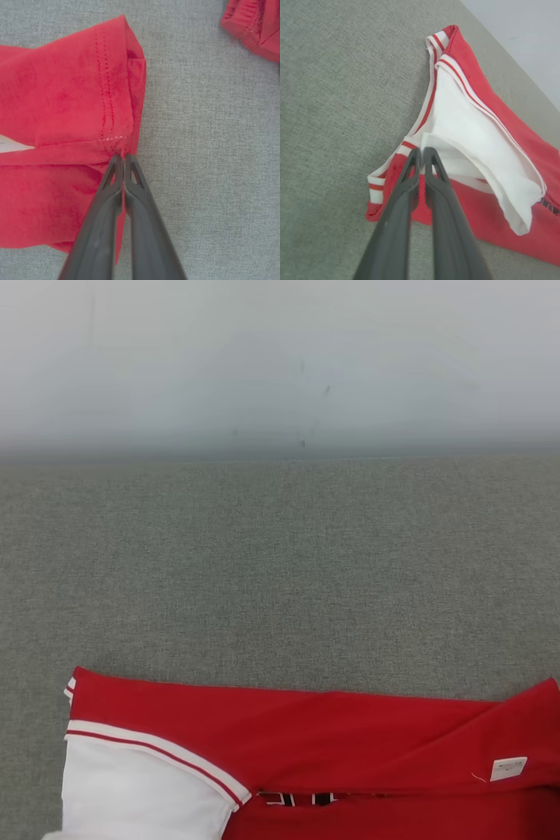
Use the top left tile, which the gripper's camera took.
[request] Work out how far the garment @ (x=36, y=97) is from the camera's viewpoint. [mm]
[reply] 114 millimetres.
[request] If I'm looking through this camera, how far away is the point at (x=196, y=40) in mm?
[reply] 154 millimetres.
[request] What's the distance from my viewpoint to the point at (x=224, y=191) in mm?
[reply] 144 millimetres.
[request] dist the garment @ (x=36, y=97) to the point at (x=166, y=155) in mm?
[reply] 95 millimetres.
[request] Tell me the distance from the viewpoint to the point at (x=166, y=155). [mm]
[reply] 142 millimetres.
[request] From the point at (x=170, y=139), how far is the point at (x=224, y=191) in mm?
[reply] 57 millimetres.
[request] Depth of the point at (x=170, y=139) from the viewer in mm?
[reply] 143 millimetres.
